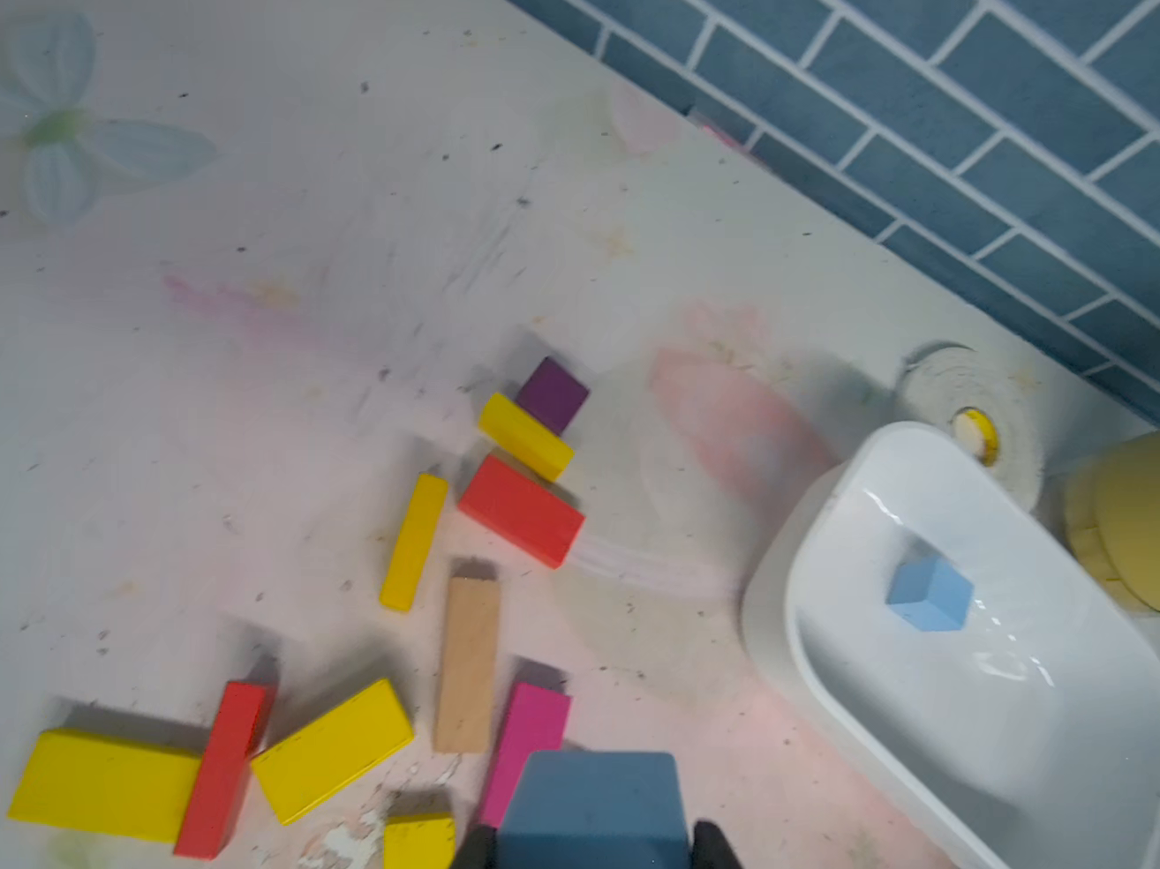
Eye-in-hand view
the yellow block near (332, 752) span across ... 0.028 m
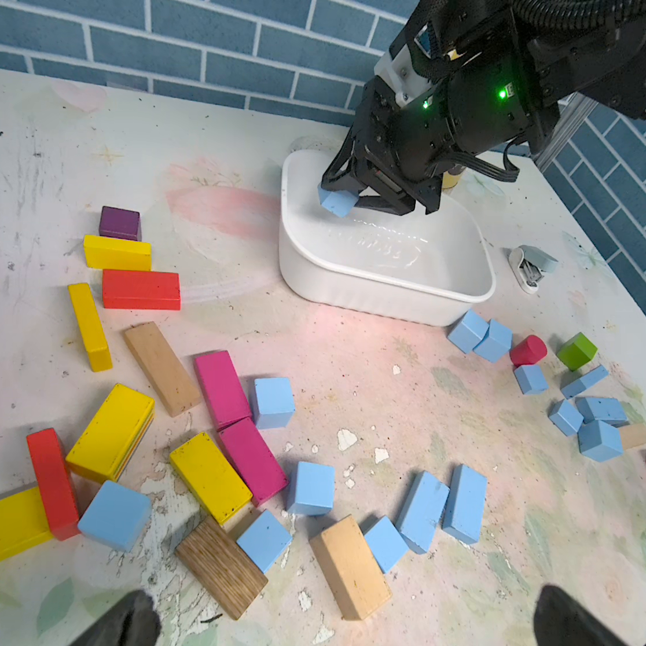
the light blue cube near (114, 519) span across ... 0.034 m
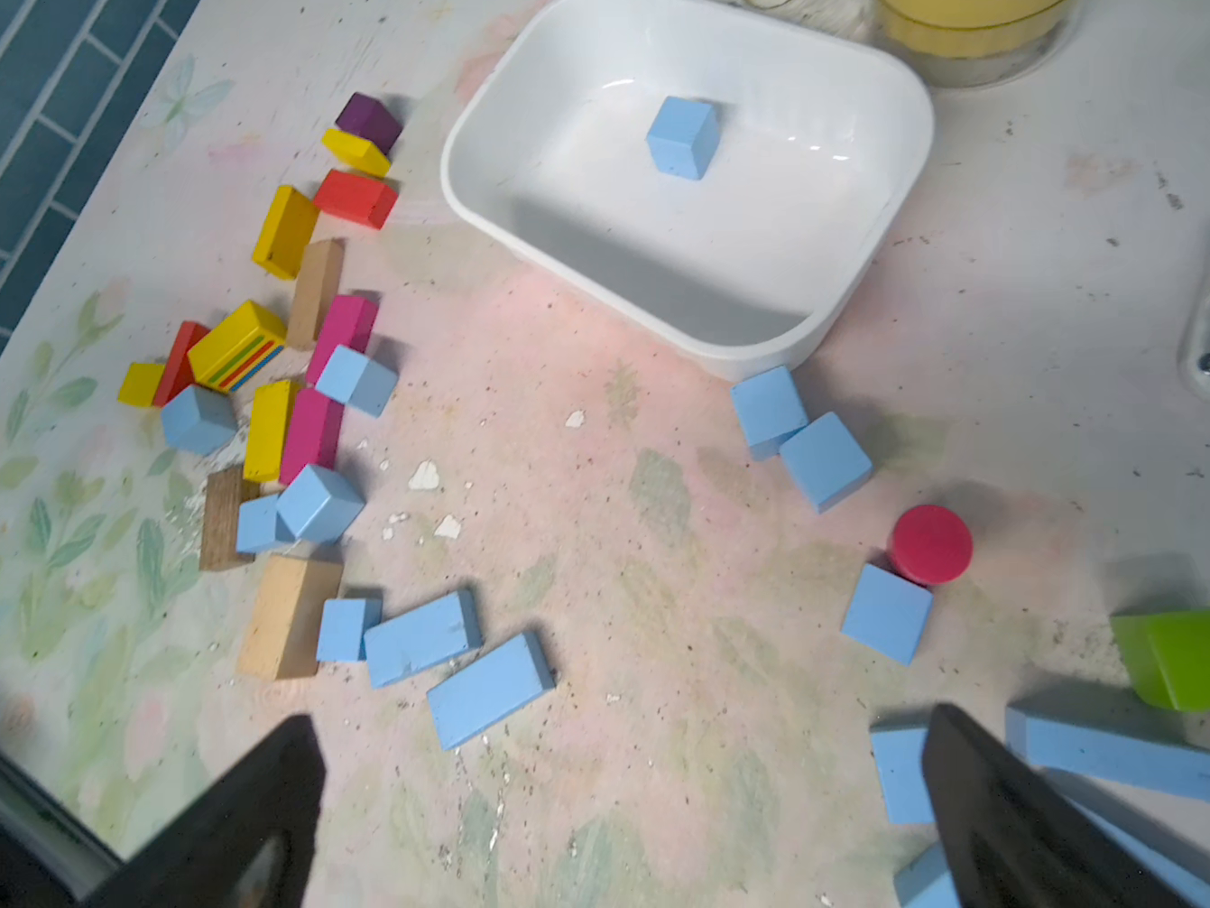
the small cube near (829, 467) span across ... 0.031 m
